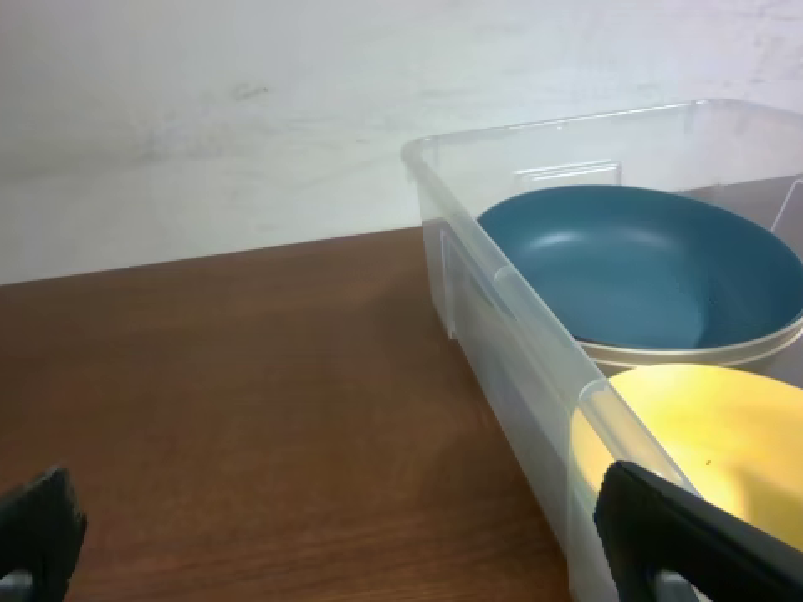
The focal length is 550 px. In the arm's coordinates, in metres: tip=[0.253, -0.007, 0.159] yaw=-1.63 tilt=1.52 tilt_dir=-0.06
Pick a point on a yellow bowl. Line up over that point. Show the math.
Yellow bowl: at (772, 450)
Where the gripper would land: below the picture
Error right in the picture ≈ 0.186 m
Error up in the picture ≈ 0.116 m
Picture right, in the arm's axes = (cos(yaw), sin(yaw)) = (cos(-1.63), sin(-1.63)) = (-0.059, -0.998)
Picture up, in the arm's axes = (-sin(yaw), cos(yaw)) = (0.998, -0.059)
Move = error right * picture right + error up * picture up = 0.186 * (-0.059, -0.998) + 0.116 * (0.998, -0.059) = (0.105, -0.192) m
Target = tip + move = (0.253, -0.007) + (0.105, -0.192) = (0.358, -0.199) m
Length of the move = sqrt(0.105^2 + (-0.192)^2) = 0.219 m
Lined up before moving (within 0.02 m)? 0.219 >= 0.02, so no
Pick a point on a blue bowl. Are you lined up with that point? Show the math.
Blue bowl: at (656, 273)
Where the gripper would land: below the picture
Error right in the picture ≈ 0.225 m
Error up in the picture ≈ 0.300 m
Picture right, in the arm's axes = (cos(yaw), sin(yaw)) = (cos(-1.63), sin(-1.63)) = (-0.059, -0.998)
Picture up, in the arm's axes = (-sin(yaw), cos(yaw)) = (0.998, -0.059)
Move = error right * picture right + error up * picture up = 0.225 * (-0.059, -0.998) + 0.300 * (0.998, -0.059) = (0.286, -0.242) m
Target = tip + move = (0.253, -0.007) + (0.286, -0.242) = (0.539, -0.249) m
Length of the move = sqrt(0.286^2 + (-0.242)^2) = 0.375 m
Lined up (within 0.02 m)? 0.375 >= 0.02, so no
